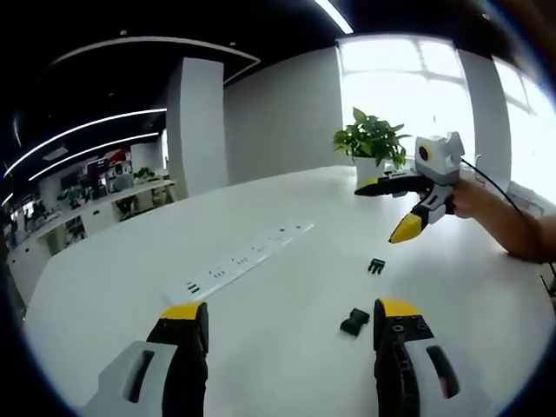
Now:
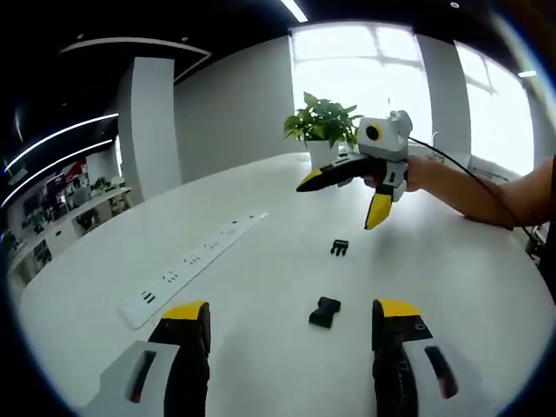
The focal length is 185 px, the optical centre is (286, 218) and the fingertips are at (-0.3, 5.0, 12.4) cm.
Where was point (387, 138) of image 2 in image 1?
[436, 160]
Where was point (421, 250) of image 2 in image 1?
[454, 277]
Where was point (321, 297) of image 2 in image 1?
[354, 308]
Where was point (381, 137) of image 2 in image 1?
[431, 159]
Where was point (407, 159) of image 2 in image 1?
[455, 183]
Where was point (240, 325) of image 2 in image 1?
[272, 329]
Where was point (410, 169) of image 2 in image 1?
[457, 194]
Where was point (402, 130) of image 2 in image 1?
[453, 153]
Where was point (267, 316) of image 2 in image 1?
[302, 320]
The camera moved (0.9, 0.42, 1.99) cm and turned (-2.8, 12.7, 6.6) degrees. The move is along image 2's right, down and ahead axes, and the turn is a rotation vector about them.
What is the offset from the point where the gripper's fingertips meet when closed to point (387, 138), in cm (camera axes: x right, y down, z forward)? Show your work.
Match in image 1: (436, 160)
Lens distortion: too large to triangulate
Estimated depth ≈ 21.9 cm
Right of the camera ≈ 14.5 cm
Down from the camera ≈ -11.5 cm
From the fingertips = (right, down, depth) - fingertips = (14.5, -11.5, 21.9) - (-0.3, 5.0, 12.4) = (14.8, -16.5, 9.5) cm
Would the fingertips close on that exact spot? no
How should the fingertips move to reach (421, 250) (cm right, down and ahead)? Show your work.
Match in image 1: (454, 277)
Lens distortion: too large to triangulate
Estimated depth ≈ 20.3 cm
Right of the camera ≈ 18.9 cm
Down from the camera ≈ 4.5 cm
From the fingertips = (right, down, depth) - fingertips = (18.9, 4.5, 20.3) - (-0.3, 5.0, 12.4) = (19.2, -0.5, 7.9) cm
Would the fingertips close on that exact spot? no
